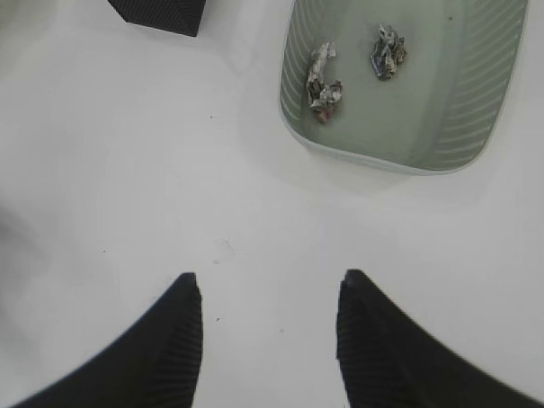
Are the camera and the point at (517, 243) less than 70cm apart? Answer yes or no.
Yes.
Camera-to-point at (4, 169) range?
41.6cm.
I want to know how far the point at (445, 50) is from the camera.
38.9cm.
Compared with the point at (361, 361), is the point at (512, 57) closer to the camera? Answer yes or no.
No.
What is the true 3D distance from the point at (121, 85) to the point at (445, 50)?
29.6cm.
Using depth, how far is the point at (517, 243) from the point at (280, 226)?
20.1cm.
